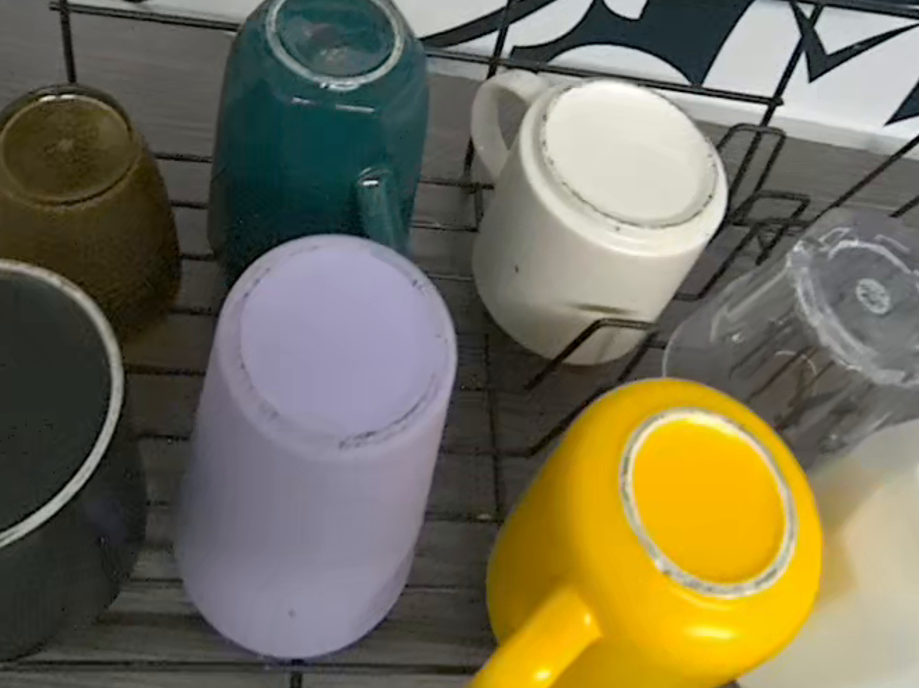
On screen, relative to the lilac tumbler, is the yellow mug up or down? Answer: down
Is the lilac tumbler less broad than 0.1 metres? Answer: yes
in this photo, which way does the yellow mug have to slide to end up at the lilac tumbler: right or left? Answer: left
